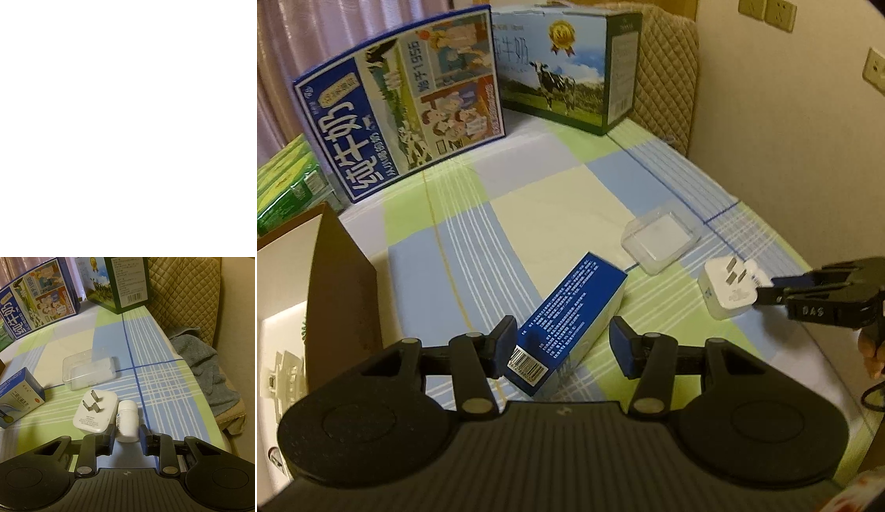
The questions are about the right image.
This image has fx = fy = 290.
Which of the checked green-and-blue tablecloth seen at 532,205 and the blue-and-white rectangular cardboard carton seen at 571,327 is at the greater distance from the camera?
The checked green-and-blue tablecloth

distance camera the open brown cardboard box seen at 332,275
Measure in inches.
7.4 in

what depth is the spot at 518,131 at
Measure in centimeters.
46.9 cm

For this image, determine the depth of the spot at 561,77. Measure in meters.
0.404 m

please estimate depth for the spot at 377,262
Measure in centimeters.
30.6 cm

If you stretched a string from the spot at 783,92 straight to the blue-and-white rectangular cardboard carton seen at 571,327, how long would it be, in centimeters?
81.6 cm

